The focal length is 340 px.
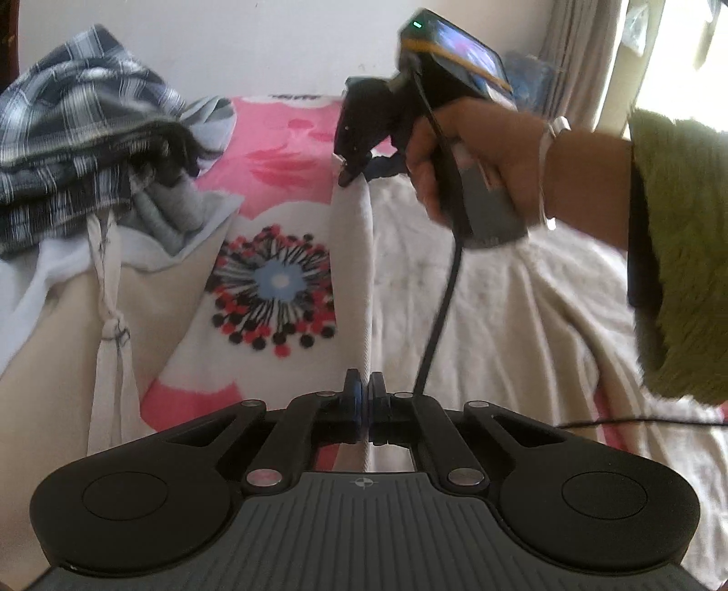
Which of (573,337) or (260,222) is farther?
(260,222)

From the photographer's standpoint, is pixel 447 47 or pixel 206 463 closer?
pixel 206 463

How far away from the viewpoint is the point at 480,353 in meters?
0.24

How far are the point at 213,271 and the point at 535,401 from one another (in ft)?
0.90

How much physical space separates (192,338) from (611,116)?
2.00 meters

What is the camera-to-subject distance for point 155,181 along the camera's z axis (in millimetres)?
227

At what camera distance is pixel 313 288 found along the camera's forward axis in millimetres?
278

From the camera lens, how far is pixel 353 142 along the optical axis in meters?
0.26

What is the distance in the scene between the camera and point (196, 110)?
0.40 m

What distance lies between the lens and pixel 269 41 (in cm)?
105.2

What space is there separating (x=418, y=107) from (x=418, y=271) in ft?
0.46

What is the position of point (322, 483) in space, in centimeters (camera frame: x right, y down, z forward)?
(-0.9, 3.9, 6.4)

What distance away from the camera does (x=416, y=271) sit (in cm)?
29.5

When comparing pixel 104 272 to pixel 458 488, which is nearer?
pixel 458 488

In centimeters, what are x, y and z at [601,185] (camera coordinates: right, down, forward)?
(12.4, -6.0, 14.0)

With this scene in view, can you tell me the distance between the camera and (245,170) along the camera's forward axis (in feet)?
1.33

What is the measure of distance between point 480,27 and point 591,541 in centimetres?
176.9

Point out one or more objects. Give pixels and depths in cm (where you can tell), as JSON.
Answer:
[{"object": "plaid shirt", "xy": [77, 150]}, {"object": "white cloth strip", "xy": [109, 318], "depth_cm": 16.4}, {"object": "green sleeve", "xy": [683, 255]}]
